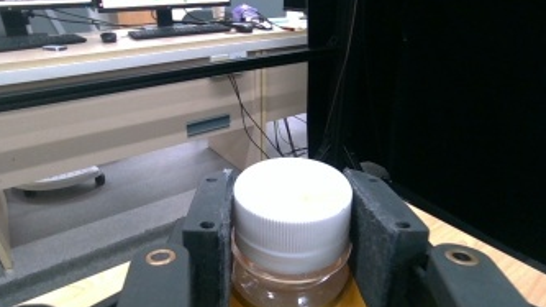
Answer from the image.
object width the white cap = 1.1 inches
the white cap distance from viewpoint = 3.6 inches
